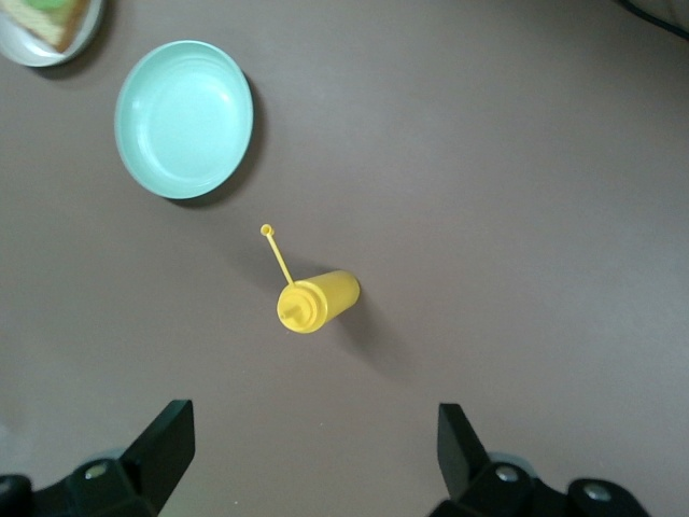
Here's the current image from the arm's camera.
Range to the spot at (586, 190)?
43.7 cm
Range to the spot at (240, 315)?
54.5 cm
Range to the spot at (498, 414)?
46.5 cm
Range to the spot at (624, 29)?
42.4 cm
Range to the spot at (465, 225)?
46.9 cm
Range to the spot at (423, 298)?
48.3 cm
